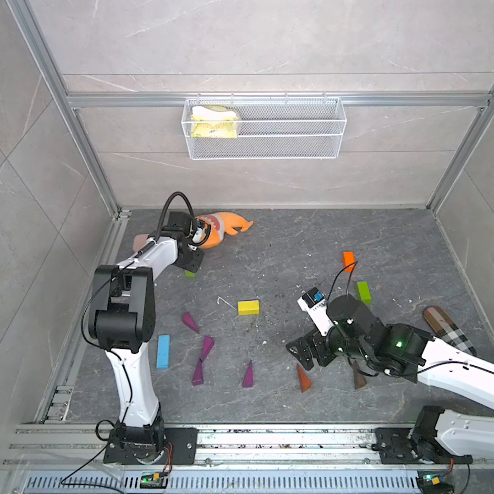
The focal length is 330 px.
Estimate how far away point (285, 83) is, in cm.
90.8
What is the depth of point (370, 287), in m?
1.01
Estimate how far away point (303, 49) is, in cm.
84.5
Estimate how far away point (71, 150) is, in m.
1.01
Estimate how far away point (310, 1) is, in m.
0.76
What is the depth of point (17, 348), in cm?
76.4
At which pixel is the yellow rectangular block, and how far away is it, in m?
(253, 308), 0.951 m
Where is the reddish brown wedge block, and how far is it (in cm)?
(305, 382), 82.4 cm
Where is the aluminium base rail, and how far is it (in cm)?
(49, 456), 73.7 cm
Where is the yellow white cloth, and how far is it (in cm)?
(207, 121), 88.4 cm
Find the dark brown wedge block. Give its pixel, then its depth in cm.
(360, 380), 82.0 cm
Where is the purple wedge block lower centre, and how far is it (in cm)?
(249, 378), 83.2 cm
